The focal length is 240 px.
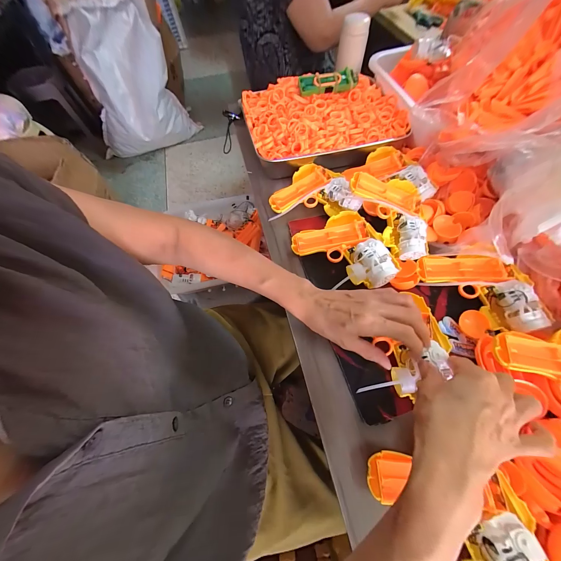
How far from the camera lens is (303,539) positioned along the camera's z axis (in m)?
0.369

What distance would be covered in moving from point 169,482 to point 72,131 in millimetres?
1814

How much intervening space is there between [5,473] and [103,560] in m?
0.086

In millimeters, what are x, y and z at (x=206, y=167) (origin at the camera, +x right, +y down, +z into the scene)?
(-462, -704, 1495)

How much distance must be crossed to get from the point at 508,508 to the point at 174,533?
29.7cm

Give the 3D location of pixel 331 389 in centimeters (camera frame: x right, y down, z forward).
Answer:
(6.5, 13.9, 30.7)

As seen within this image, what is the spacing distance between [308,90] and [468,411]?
0.539 meters

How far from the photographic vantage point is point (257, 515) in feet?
0.915

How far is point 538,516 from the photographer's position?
222 millimetres

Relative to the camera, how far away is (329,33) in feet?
2.430

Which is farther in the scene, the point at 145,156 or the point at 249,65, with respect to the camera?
the point at 145,156

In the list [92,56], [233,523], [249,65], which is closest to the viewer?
[233,523]

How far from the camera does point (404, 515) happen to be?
0.531 feet

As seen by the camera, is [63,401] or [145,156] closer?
[63,401]

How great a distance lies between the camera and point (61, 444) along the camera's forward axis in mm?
145

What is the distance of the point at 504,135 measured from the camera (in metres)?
0.308

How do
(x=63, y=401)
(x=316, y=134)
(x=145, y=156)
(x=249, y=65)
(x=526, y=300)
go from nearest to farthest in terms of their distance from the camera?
(x=63, y=401) → (x=526, y=300) → (x=316, y=134) → (x=249, y=65) → (x=145, y=156)

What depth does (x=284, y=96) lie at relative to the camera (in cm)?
46.3

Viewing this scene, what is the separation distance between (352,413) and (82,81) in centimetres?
195.5

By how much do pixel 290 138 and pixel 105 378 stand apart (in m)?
0.458

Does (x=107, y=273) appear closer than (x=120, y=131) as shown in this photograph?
Yes

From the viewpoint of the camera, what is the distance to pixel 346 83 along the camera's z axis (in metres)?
0.463

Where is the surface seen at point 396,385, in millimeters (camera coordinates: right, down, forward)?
(135, 123, 281)
